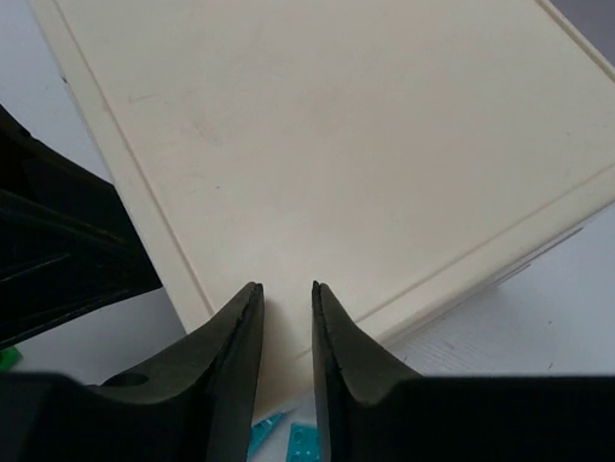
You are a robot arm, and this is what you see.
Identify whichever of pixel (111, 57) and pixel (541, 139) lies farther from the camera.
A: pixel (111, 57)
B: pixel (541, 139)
A: pixel (111, 57)
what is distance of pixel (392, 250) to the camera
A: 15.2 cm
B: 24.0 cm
A: 15.2 cm
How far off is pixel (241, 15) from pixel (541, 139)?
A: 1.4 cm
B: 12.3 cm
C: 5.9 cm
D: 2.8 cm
B: 12.3 cm
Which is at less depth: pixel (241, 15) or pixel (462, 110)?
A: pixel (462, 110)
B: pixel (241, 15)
A: pixel (462, 110)
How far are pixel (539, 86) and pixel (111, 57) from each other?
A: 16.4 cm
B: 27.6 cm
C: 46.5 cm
A: 16.4 cm
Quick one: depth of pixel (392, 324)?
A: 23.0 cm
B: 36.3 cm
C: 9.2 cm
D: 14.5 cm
D: 14.5 cm
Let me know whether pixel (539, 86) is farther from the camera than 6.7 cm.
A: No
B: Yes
B: Yes
